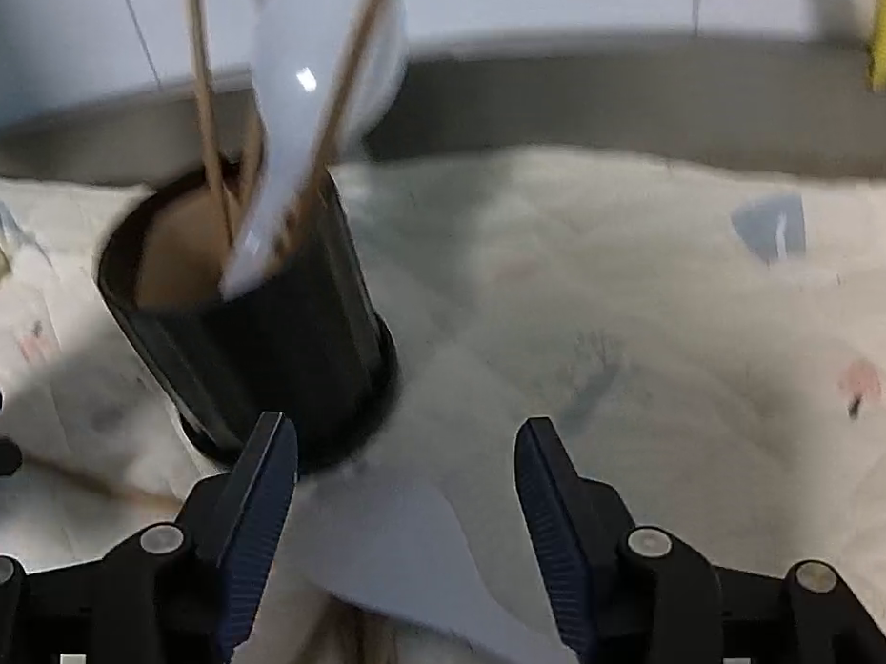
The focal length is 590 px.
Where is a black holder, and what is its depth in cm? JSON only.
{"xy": [301, 347], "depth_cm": 21.2}
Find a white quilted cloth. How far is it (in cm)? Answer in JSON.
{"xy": [846, 372], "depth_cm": 22.1}
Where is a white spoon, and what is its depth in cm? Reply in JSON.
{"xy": [380, 540], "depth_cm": 22.2}
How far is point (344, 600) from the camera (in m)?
0.20
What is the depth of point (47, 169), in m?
0.38
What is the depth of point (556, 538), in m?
0.09
